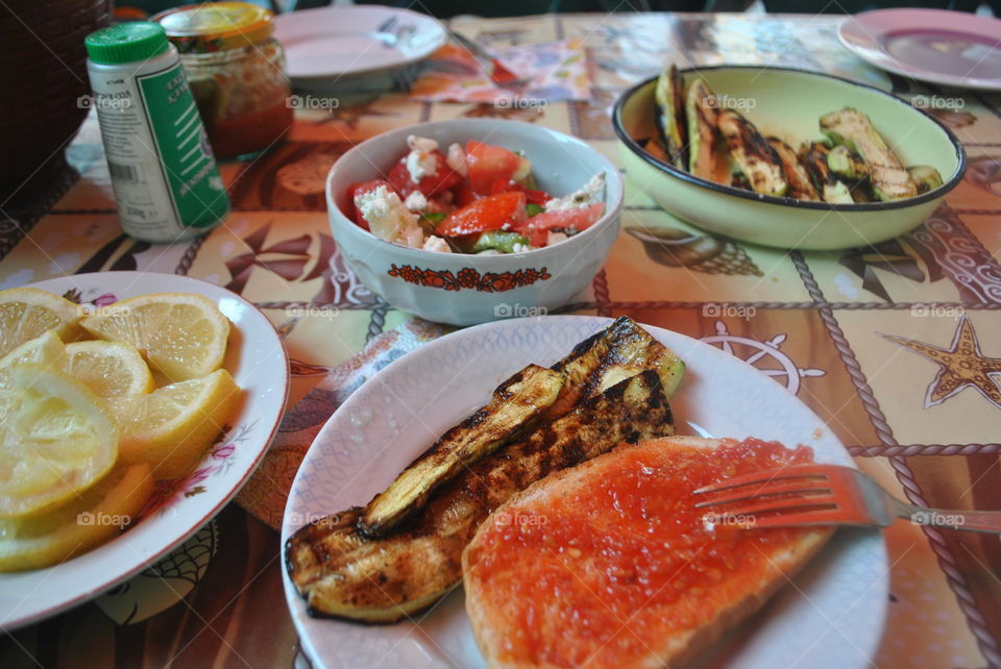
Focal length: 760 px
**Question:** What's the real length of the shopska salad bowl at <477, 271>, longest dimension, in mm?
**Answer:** 131 mm

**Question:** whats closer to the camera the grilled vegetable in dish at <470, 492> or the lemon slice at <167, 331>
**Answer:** The grilled vegetable in dish

